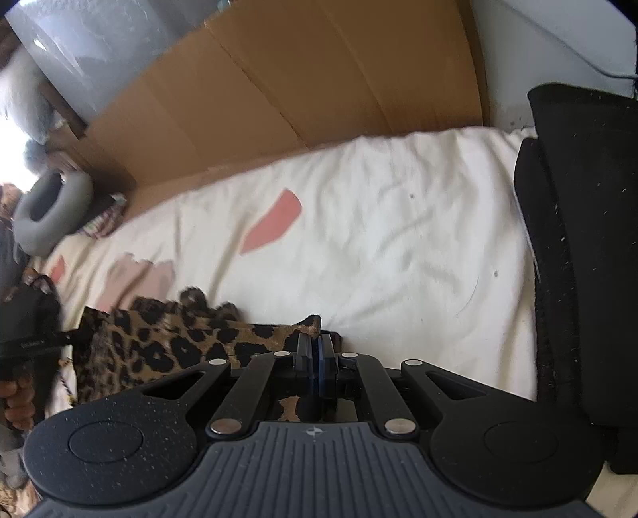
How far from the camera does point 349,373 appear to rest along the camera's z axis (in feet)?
0.309

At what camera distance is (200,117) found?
0.385 metres

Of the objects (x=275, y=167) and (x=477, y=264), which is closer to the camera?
(x=477, y=264)

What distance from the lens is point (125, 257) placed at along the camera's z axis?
1.376 ft

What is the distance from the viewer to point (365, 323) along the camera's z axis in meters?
0.198

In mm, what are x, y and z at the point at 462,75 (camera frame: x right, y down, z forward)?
(141, -182, 207)

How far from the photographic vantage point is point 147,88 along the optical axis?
0.355 metres

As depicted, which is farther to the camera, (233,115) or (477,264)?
(233,115)

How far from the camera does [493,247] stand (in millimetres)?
175

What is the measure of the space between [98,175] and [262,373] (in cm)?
84.6

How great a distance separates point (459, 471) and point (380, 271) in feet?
0.585

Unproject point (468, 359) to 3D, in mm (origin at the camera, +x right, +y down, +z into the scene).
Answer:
(92, 54, 152)

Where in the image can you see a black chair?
(578,239)

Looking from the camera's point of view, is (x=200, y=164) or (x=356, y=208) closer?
(x=356, y=208)

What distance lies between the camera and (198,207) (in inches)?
15.19

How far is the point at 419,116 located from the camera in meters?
0.275

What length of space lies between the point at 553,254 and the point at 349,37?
244 millimetres

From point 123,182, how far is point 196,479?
32.47 inches

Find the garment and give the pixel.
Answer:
(168, 343)
